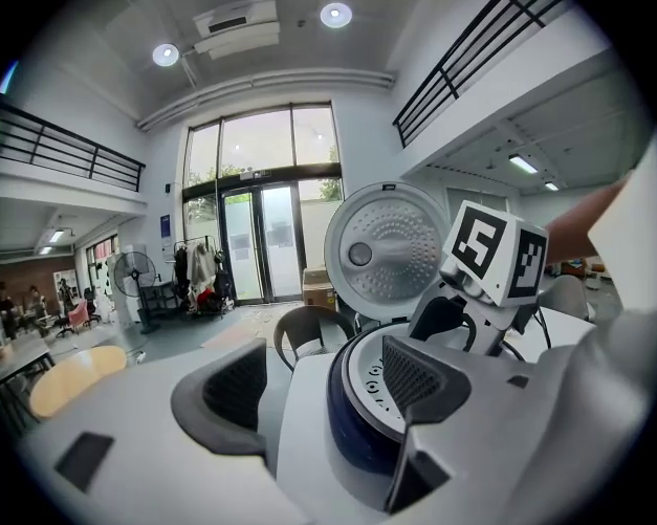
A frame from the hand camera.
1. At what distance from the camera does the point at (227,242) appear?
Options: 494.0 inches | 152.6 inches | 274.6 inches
152.6 inches
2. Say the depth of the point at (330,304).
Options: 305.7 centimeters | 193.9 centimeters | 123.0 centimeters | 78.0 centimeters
305.7 centimeters
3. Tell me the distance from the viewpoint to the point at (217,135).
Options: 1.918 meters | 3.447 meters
3.447 meters
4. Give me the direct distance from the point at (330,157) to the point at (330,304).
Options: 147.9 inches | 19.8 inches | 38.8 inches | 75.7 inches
147.9 inches
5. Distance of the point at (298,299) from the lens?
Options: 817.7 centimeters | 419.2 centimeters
419.2 centimeters
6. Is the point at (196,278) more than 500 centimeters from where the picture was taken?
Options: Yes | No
No
